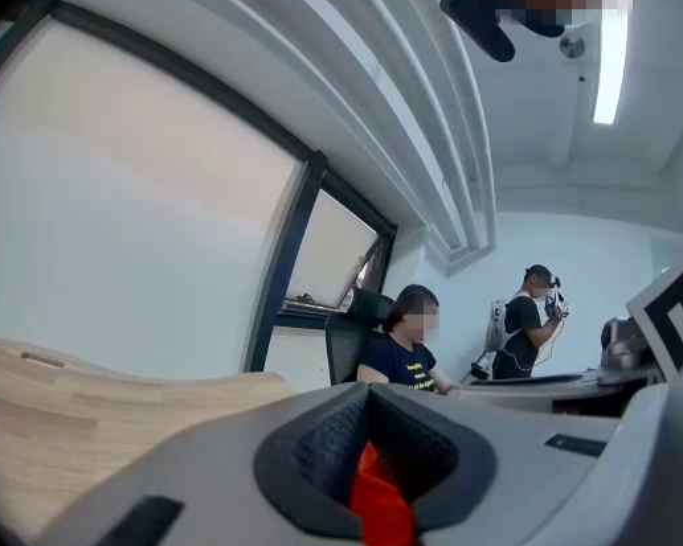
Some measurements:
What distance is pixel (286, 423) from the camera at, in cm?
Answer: 6.3
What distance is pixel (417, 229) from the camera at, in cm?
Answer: 154.1
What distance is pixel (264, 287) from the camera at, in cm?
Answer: 92.8
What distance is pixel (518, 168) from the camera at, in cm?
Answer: 197.1
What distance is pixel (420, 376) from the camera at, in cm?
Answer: 73.6
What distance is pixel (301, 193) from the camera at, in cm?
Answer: 96.9
